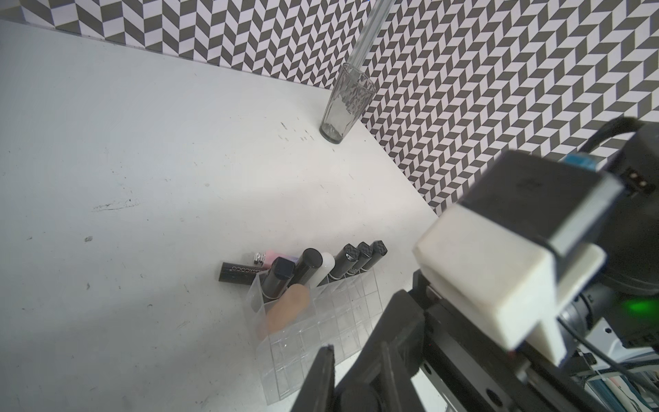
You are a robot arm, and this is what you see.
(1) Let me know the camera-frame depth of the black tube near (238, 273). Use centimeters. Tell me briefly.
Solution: Estimated at 26.0 cm.
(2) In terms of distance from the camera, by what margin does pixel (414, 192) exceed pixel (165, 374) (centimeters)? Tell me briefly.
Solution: Something like 47.3 cm.
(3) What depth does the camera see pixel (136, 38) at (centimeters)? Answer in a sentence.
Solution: Pixel (136, 38) sits about 38.5 cm away.
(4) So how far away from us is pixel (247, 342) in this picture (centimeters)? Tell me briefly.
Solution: Estimated at 24.2 cm.
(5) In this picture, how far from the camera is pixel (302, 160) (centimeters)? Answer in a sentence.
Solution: The depth is 47.1 cm.
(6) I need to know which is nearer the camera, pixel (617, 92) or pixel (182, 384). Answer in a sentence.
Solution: Pixel (182, 384) is closest.
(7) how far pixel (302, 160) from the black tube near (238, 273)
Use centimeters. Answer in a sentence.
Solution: That's roughly 27.4 cm.
